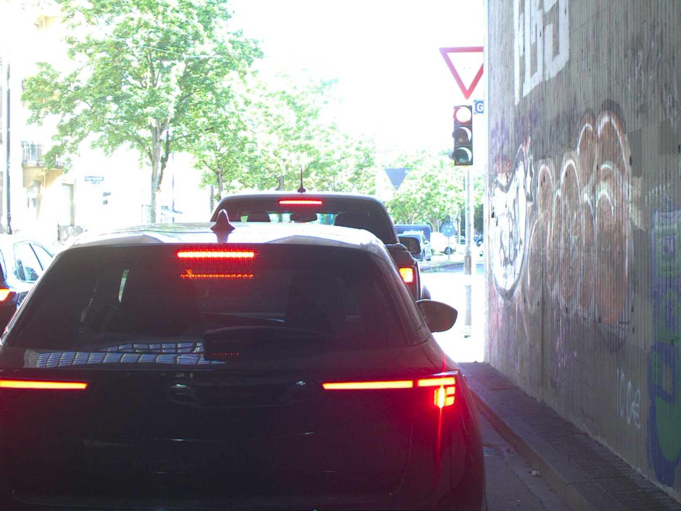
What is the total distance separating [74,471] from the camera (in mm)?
4430

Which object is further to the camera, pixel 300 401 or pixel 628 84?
pixel 628 84

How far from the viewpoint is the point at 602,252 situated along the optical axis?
32.5 ft

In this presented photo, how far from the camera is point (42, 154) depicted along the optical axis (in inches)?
2461

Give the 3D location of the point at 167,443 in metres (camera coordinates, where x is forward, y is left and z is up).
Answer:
(4.19, 0.50, -0.54)

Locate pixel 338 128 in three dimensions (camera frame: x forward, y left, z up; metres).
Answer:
(77.89, 0.10, 6.74)

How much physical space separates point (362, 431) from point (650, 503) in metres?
3.75

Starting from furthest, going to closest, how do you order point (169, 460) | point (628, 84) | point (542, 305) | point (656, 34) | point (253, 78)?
point (253, 78) > point (542, 305) > point (628, 84) > point (656, 34) > point (169, 460)

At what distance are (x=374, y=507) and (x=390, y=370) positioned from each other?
1.49ft

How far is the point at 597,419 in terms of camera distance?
10006mm

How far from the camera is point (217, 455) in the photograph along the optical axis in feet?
14.3

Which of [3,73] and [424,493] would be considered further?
[3,73]

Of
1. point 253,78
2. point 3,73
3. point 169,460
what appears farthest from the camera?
point 253,78

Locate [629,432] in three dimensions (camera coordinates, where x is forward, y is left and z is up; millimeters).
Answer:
(9006, -1784, -1087)

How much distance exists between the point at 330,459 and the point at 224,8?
52.8 m

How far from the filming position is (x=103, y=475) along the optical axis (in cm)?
428

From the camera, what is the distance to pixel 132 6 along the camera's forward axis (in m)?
54.1

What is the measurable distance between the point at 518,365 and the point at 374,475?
9842mm

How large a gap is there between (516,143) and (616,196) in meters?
5.00

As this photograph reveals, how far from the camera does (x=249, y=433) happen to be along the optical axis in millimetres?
4317

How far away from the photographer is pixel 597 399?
33.0 feet

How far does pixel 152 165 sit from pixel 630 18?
196ft

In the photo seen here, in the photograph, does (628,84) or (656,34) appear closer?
(656,34)
